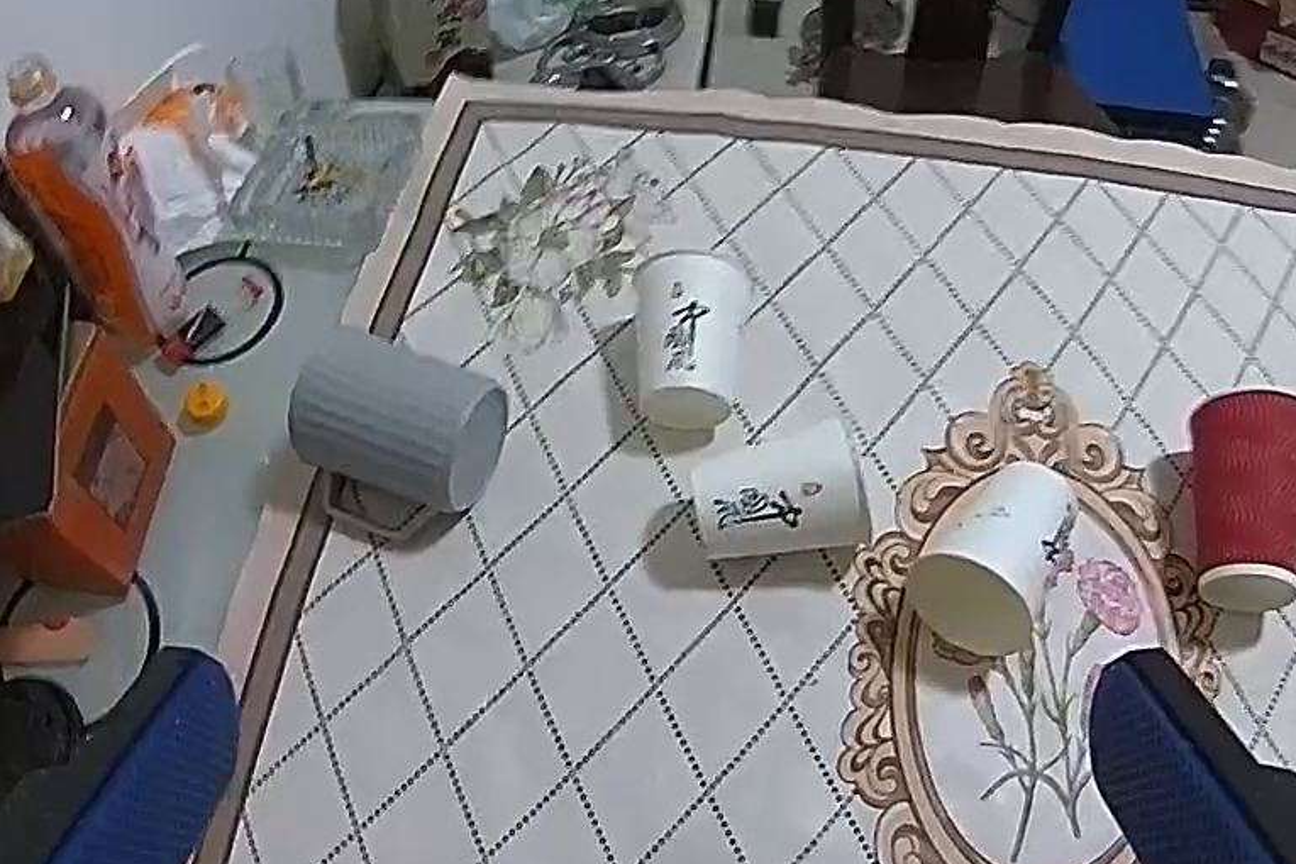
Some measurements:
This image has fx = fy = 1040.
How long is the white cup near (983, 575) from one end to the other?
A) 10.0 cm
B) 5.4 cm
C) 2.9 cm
A)
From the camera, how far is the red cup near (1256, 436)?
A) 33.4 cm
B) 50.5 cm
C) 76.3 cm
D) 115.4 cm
B)
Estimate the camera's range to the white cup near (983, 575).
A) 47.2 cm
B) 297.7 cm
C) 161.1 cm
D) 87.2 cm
A)
